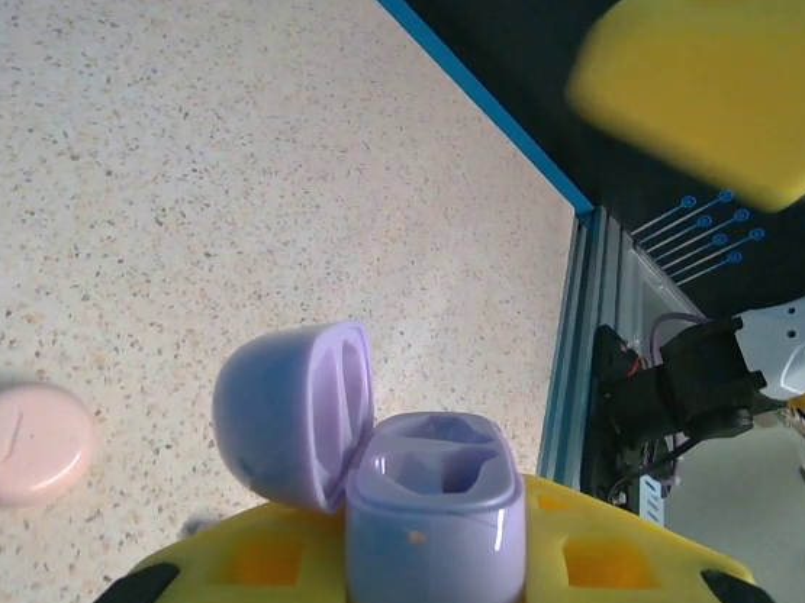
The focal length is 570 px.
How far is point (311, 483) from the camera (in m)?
0.061
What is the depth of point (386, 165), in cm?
47.8
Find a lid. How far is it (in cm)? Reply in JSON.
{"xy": [292, 393], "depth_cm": 6.0}
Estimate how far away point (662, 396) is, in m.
0.490
